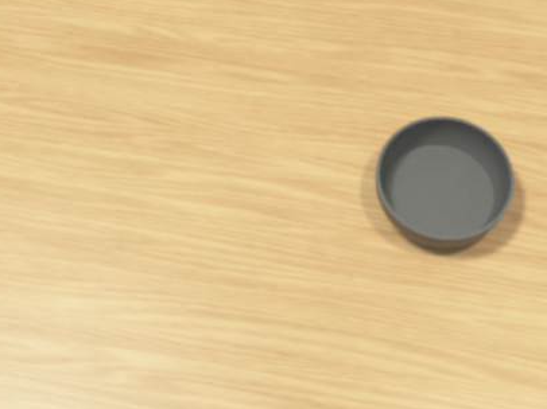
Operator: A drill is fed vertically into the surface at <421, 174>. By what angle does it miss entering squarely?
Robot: approx. 0 deg
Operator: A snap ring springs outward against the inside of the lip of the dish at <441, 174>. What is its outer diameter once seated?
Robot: approx. 9.3 centimeters
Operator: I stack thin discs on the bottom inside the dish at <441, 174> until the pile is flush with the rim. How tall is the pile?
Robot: approx. 2.7 centimeters
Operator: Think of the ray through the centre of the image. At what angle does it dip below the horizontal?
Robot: approx. 65 deg
